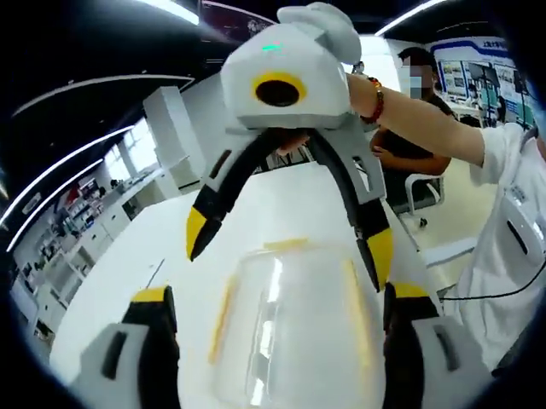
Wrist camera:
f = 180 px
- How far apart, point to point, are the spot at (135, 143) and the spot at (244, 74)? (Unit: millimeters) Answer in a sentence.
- A straight line from the spot at (135, 143) to the spot at (244, 74) would be 5878mm long.
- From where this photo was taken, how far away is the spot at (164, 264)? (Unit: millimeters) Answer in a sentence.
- Along the camera's viewing axis, the spot at (164, 264) is 386mm out.
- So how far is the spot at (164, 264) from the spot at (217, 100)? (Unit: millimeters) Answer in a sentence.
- The spot at (164, 264) and the spot at (217, 100) sit about 4590mm from each other.
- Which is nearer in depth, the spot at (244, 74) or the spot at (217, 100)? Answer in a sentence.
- Of the spot at (244, 74) and the spot at (217, 100), nearest the camera position is the spot at (244, 74).
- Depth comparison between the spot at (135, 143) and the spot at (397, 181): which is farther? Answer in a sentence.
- Between the spot at (135, 143) and the spot at (397, 181), the more distant from the lens is the spot at (135, 143).
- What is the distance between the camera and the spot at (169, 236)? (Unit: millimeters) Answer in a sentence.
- Along the camera's viewing axis, the spot at (169, 236) is 509mm out.
